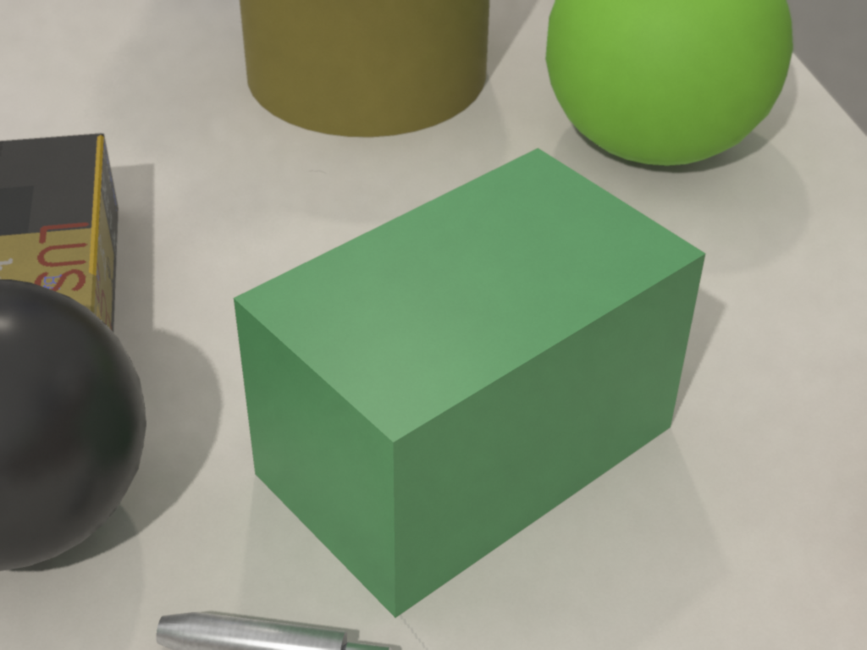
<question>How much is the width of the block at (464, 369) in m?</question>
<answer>0.116</answer>
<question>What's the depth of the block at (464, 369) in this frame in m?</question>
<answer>0.267</answer>
